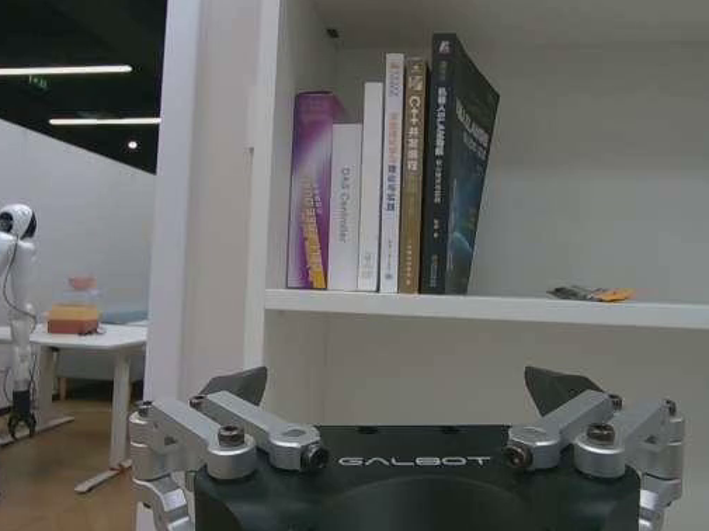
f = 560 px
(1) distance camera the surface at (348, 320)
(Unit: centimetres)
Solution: The depth is 73.5 centimetres.
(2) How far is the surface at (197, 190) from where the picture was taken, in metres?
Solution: Around 0.796 metres.
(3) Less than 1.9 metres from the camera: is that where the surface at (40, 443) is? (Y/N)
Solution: N
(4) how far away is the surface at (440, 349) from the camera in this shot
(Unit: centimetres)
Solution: Around 71.3 centimetres.
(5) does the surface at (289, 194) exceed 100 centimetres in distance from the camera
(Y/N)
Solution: N
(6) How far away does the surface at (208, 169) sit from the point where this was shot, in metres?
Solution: 0.795 metres or so.
